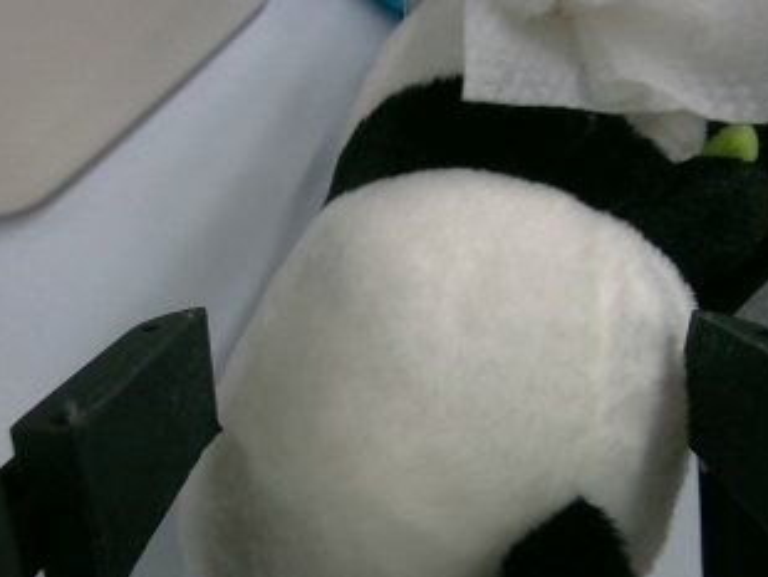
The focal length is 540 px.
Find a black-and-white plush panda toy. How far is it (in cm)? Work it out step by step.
Location: (444, 456)
Opposite edges: (275, 277), (684, 413)
Apparent size = √((684 - 275)² + (413 - 277)²) = 431 px
Real size ≈ 9.4 cm
Distance from the camera = focal length · real size / apparent size = 540 · 9.4 / 431 = 11.8 cm
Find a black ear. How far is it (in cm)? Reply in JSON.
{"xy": [566, 560], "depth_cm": 11.0}
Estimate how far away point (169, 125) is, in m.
0.270
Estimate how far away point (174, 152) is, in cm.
26.2
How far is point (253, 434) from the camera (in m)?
0.125
